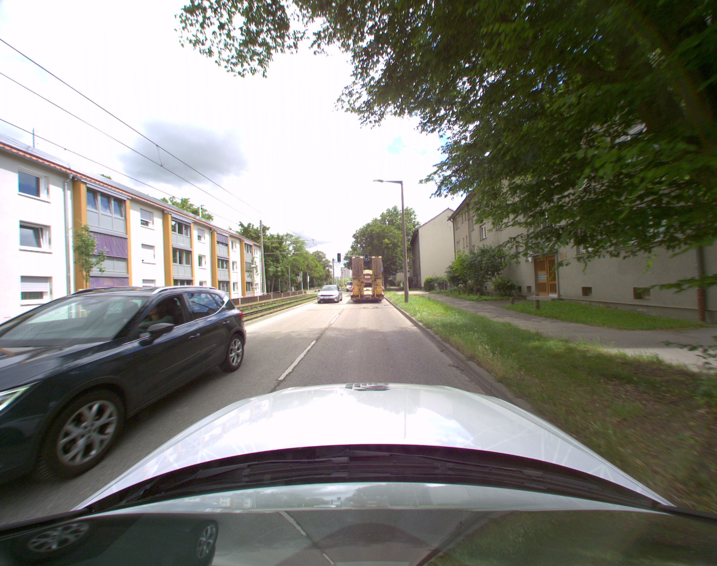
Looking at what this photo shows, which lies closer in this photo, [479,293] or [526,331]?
[526,331]

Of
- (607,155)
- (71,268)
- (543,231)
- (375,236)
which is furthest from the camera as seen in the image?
(375,236)

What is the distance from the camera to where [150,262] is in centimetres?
2093

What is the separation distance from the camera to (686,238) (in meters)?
2.08

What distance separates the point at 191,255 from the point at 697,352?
29.6 m

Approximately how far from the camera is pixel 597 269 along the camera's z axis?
10283mm

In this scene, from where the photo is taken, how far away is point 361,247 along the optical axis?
5122 cm

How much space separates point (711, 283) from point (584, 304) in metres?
10.0

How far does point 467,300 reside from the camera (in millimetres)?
16546

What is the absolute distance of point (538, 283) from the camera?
1461 centimetres

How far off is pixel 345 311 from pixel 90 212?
16.5m

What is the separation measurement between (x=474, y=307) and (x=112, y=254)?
23.1m

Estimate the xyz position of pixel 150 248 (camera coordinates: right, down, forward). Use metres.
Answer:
(-16.70, -2.59, 21.03)

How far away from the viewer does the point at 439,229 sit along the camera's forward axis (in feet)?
137

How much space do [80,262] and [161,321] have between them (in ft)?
48.8

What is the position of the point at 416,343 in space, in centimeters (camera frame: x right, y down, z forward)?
(131, 152, 663)

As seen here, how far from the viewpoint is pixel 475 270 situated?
18104 millimetres

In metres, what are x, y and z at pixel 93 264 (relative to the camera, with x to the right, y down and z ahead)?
(-13.30, -0.82, 13.20)

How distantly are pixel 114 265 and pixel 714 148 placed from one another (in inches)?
959

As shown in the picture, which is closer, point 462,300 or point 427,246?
point 462,300

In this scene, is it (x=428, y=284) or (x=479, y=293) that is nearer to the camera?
(x=479, y=293)

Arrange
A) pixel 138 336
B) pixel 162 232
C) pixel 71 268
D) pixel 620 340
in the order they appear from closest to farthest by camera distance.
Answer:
pixel 138 336 < pixel 620 340 < pixel 71 268 < pixel 162 232

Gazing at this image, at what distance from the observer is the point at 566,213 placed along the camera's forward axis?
12.5 feet
